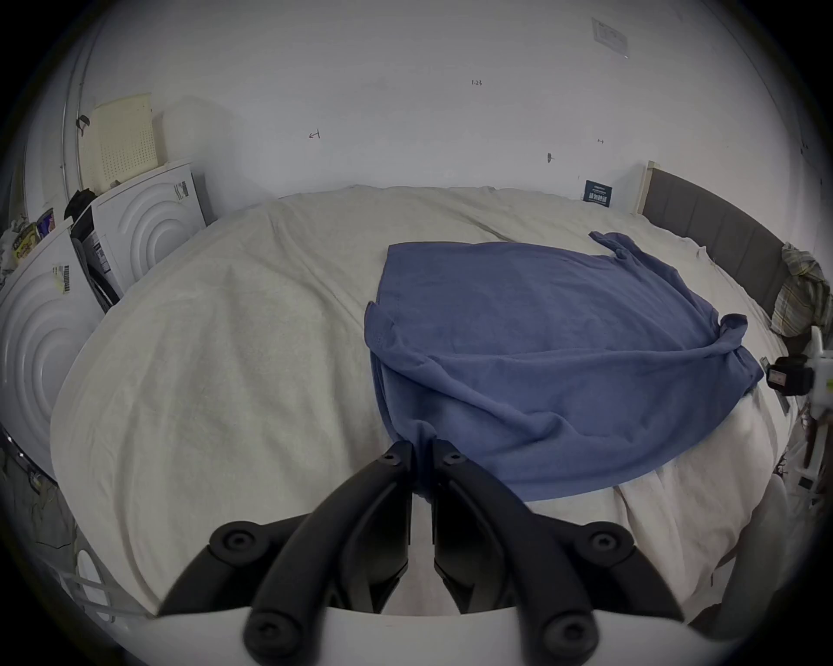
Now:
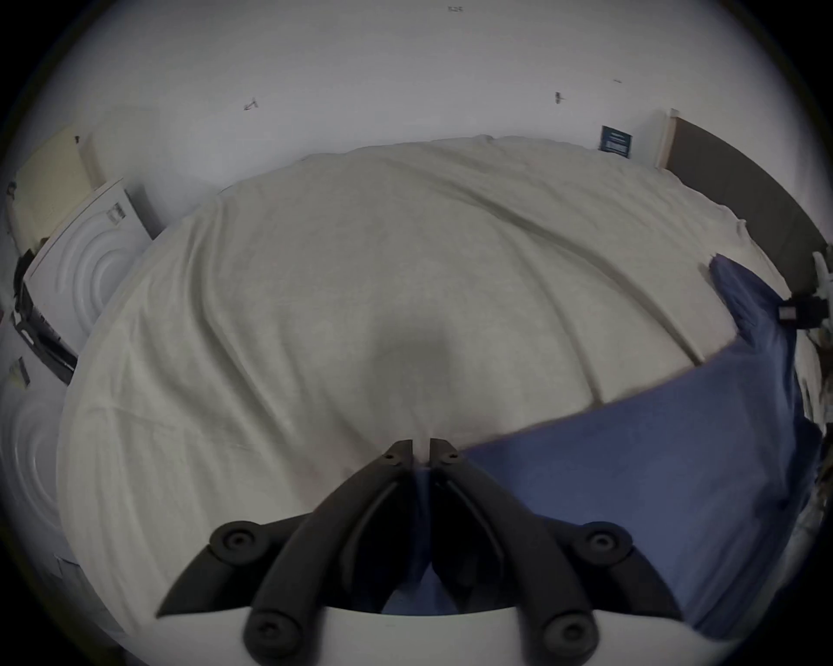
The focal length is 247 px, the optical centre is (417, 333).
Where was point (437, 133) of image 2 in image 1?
[452, 182]
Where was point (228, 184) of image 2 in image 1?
[282, 194]
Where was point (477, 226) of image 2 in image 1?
[468, 231]
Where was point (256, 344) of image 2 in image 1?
[354, 258]
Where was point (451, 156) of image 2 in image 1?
[460, 199]
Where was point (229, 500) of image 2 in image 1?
[337, 303]
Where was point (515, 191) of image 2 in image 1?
[494, 219]
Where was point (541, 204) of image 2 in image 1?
[508, 226]
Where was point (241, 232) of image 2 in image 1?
[321, 221]
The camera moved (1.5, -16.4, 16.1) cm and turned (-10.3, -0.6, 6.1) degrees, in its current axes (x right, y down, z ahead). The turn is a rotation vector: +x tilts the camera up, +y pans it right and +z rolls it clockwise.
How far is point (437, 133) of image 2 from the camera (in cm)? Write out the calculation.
Same point in image 1: (452, 182)
Lens distortion: too large to triangulate
Depth by eye ≈ 59.9 cm
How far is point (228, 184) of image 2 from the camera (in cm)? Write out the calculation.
Same point in image 1: (282, 194)
Lens distortion: too large to triangulate
Depth by eye ≈ 60.7 cm
